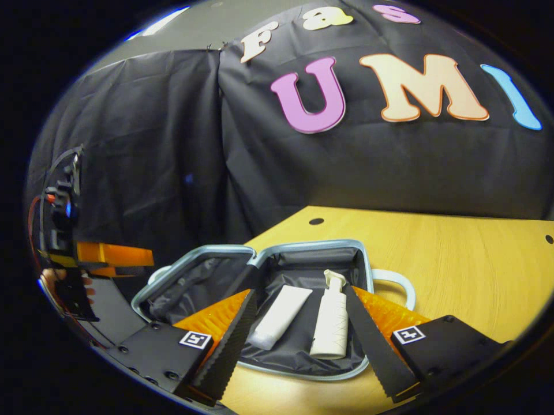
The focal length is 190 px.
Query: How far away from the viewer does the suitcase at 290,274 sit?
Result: ~14.7 inches
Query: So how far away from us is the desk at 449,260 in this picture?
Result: ~10.1 inches
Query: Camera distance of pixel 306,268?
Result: ~14.9 inches
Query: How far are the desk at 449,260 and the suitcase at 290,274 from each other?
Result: ~14.3 inches
